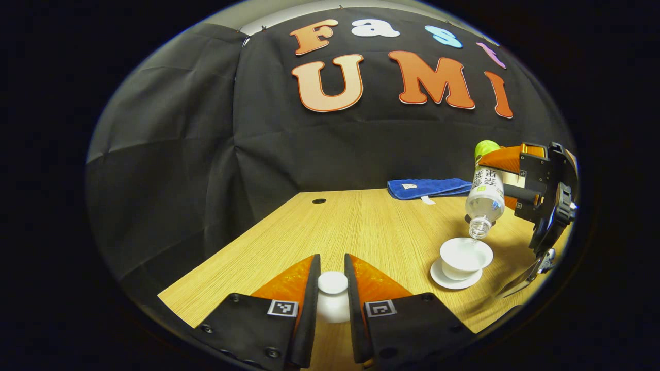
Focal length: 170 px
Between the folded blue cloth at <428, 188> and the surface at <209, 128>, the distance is nine hundred one millimetres.
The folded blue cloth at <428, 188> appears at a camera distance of five hundred fifty-two millimetres.
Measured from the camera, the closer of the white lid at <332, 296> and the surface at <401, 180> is the white lid at <332, 296>.
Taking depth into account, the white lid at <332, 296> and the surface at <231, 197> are six hundred ninety-five millimetres apart.
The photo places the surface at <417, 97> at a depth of five hundred one millimetres.
